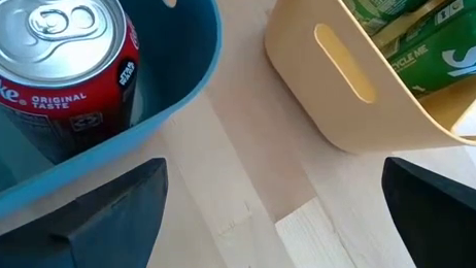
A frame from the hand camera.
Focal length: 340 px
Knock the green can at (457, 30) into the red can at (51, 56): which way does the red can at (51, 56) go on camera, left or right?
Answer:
left
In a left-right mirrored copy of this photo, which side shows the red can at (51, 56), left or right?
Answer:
right
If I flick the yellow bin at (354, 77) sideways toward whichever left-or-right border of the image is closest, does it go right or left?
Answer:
right
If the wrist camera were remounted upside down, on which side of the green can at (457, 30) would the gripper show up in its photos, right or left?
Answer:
right
